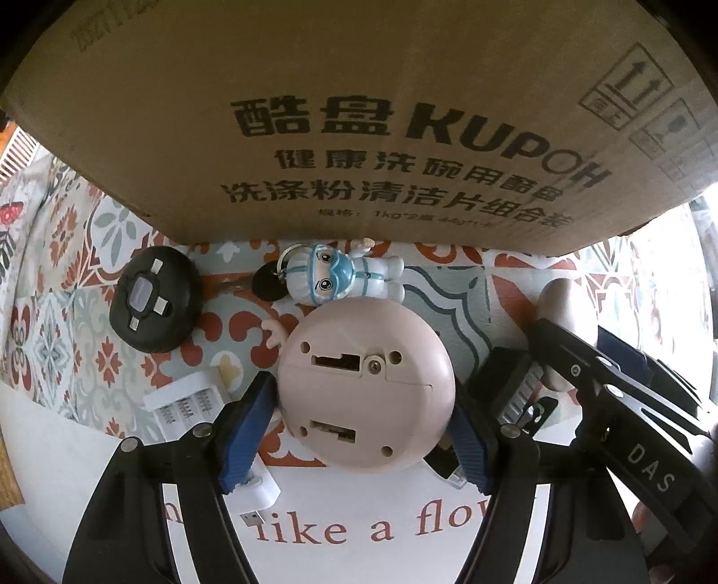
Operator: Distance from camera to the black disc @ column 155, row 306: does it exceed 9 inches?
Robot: no
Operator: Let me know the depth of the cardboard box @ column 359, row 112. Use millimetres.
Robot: 47
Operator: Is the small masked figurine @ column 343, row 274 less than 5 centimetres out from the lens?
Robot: no
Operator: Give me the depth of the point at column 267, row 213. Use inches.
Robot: 3.9
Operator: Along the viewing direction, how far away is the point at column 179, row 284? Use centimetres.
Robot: 10.8
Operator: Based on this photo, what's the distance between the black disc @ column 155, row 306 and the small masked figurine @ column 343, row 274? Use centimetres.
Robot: 8.8
